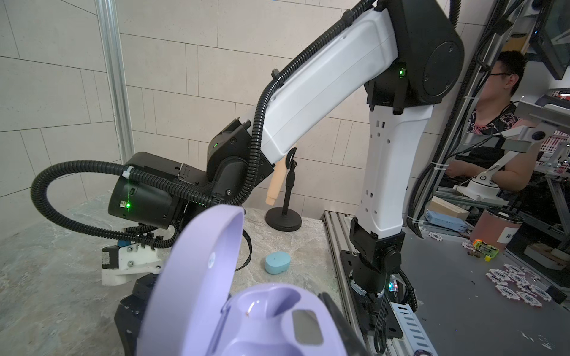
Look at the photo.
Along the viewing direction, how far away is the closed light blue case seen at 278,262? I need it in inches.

17.1 in.

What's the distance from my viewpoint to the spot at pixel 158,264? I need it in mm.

264 mm.

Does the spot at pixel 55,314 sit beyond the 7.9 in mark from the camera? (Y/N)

Y.

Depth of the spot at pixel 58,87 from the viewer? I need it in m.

0.494 m.

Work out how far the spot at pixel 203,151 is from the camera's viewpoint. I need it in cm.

70.0 cm.

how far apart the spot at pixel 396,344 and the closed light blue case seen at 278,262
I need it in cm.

24.1 cm.

